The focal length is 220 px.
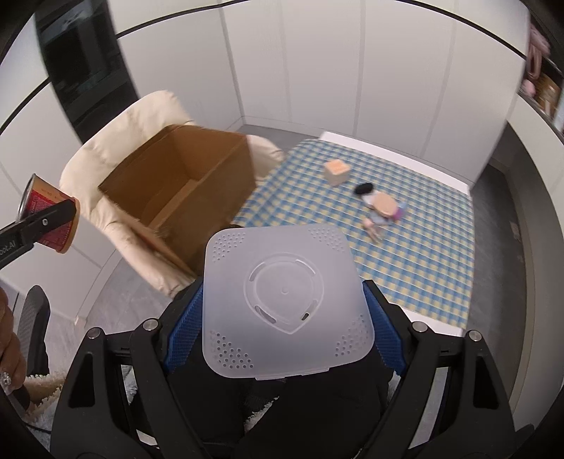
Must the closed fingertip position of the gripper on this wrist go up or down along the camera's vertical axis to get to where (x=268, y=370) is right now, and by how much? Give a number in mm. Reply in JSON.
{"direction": "down", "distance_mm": 37}

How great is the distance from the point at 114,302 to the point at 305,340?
1303 millimetres

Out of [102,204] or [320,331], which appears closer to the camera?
[320,331]

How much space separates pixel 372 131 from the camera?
48.89 inches

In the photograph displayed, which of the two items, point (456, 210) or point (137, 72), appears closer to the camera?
point (456, 210)

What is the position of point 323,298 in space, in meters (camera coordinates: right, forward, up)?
(0.022, 0.113, -0.040)

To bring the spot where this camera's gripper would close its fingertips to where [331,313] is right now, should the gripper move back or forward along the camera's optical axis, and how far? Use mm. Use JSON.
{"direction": "back", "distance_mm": 21}

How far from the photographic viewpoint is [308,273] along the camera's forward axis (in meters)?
0.119

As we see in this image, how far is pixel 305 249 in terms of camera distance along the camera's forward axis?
12.7 cm

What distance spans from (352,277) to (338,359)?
47 millimetres

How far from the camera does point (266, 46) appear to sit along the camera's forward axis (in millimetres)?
1046

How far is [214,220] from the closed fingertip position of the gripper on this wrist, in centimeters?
34.5

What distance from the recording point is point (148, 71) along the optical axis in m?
0.801

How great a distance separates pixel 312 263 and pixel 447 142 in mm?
1422

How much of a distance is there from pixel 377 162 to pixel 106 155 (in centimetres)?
86.7

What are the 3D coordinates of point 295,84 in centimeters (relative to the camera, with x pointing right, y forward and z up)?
(7.9, 121.9, 90.7)

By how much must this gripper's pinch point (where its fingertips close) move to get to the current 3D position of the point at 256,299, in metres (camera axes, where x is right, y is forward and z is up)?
(-0.016, -0.016, -0.004)

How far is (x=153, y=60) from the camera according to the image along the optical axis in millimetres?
790

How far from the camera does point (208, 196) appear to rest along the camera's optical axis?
0.394 m

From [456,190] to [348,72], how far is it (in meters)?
0.903

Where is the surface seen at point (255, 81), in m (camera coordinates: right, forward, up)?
(-0.198, 1.316, 1.023)

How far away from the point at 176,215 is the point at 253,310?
0.936 feet

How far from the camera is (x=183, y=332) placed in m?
0.078

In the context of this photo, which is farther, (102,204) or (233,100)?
(233,100)

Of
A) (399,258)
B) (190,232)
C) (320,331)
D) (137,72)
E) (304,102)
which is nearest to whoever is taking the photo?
(320,331)

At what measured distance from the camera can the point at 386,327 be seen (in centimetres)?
8.0

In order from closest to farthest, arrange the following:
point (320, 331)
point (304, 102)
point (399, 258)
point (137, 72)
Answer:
point (320, 331)
point (399, 258)
point (137, 72)
point (304, 102)
